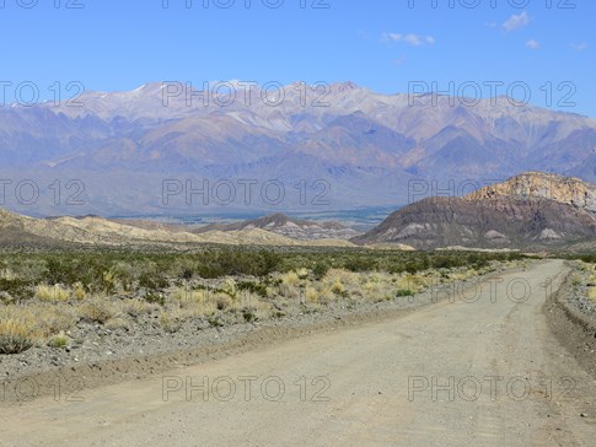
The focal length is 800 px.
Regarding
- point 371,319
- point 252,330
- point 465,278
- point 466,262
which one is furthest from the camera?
point 466,262

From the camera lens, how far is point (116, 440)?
30.7 feet

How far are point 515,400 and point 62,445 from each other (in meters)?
7.04

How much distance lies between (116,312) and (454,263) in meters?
50.3

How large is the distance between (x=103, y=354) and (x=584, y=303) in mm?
21786

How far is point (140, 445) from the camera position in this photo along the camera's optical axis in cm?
915

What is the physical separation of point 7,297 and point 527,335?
14.1 meters

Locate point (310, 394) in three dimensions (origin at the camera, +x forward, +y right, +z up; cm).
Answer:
(1235, 19, -265)

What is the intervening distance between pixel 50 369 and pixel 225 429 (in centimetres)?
467

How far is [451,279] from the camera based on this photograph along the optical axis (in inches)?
1805

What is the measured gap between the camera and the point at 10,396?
1169 cm

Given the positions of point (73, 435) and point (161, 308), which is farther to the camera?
point (161, 308)

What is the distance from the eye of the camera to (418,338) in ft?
65.3

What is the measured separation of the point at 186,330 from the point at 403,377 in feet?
21.6

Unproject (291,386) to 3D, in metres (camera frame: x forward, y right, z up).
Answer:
(13.05, -0.10, -2.66)

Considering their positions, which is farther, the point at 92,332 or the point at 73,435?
the point at 92,332

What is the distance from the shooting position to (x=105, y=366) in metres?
14.0

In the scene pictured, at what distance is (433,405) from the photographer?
12009mm

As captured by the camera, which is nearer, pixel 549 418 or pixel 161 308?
pixel 549 418

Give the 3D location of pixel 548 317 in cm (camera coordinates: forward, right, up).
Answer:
(2680, 834, -313)

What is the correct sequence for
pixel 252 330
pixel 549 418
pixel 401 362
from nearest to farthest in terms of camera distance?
1. pixel 549 418
2. pixel 401 362
3. pixel 252 330

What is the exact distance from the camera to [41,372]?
1304 centimetres

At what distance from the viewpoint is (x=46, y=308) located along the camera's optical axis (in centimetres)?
1927
